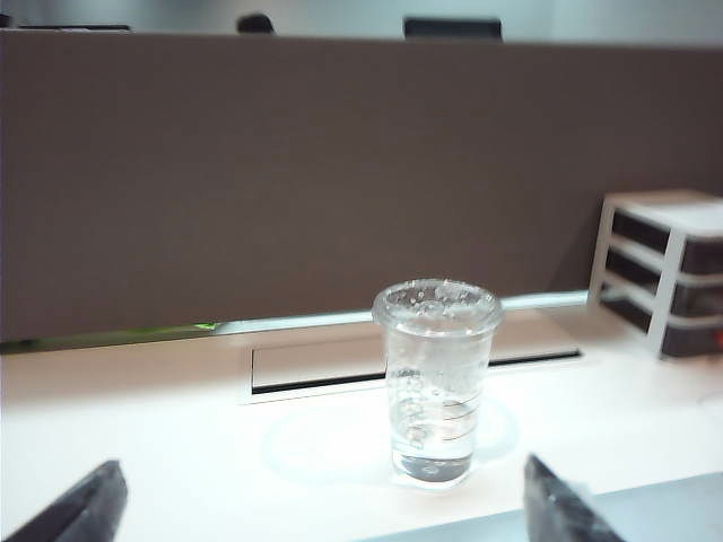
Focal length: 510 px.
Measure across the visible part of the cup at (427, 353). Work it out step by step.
Actual size ≈ 16.0 cm
Endpoints: (403, 475), (443, 280)
Size in the image = sqrt((443 - 403)^2 + (475 - 280)^2) = 199 px
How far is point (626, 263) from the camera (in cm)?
62.3
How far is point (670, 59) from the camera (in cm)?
59.5
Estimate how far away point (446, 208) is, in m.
0.619
